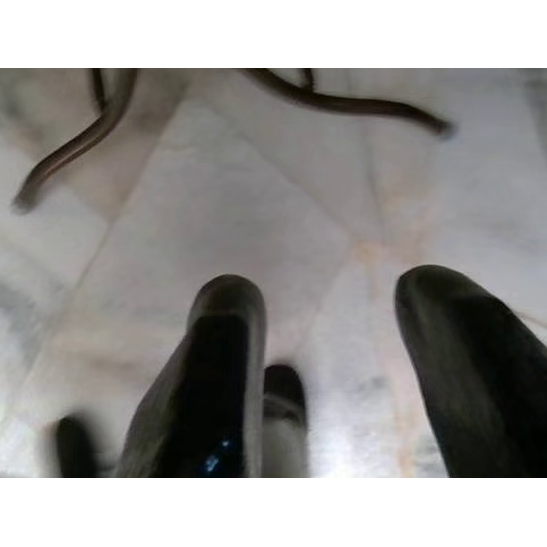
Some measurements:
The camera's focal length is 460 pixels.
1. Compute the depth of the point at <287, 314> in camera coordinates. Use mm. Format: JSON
{"estimate_mm": 631}
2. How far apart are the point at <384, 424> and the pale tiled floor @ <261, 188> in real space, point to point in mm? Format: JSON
{"estimate_mm": 366}
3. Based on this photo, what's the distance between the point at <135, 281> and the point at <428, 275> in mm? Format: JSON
{"estimate_mm": 603}
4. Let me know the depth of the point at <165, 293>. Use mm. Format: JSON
{"estimate_mm": 647}
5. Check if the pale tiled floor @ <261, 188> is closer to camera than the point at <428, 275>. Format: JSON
{"estimate": false}
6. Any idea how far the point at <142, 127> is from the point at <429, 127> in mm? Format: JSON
{"estimate_mm": 416}
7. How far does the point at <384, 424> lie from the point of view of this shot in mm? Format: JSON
{"estimate_mm": 602}
